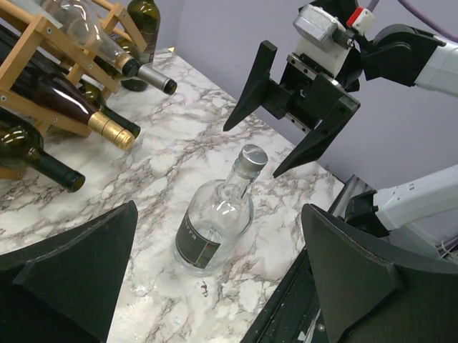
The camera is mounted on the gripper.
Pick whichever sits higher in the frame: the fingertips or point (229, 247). The fingertips.
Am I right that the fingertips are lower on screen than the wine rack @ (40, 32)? Yes.
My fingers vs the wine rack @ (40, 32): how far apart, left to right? Left by 9.2 in.
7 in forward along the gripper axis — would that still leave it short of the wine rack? Yes.
